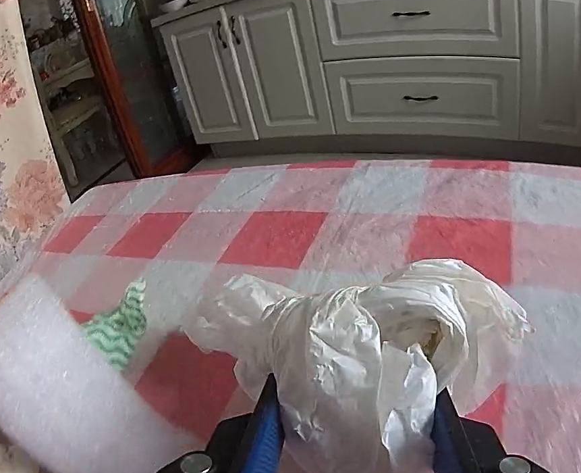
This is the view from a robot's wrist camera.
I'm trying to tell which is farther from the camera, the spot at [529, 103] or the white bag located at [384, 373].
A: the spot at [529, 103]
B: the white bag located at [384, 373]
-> A
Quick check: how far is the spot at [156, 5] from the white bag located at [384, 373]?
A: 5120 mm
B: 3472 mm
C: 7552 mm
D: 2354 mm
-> D
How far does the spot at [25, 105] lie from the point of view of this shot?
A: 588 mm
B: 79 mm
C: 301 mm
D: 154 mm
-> A
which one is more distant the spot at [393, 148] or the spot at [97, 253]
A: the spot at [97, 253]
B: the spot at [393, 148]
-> B
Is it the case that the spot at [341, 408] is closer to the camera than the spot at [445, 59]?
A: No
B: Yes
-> B
